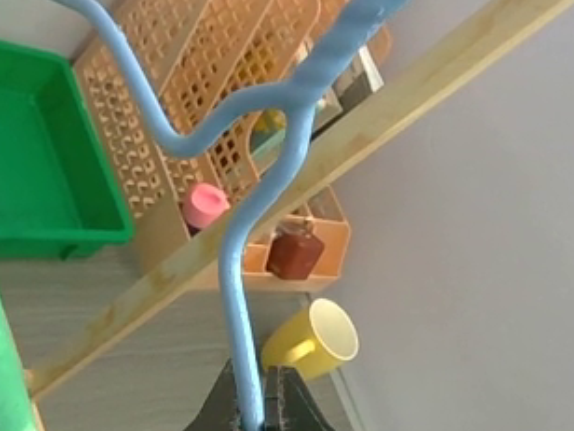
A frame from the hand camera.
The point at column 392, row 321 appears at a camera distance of 103.0 cm.
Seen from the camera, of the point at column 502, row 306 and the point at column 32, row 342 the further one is the point at column 502, row 306.
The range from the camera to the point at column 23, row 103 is 85.2 cm.
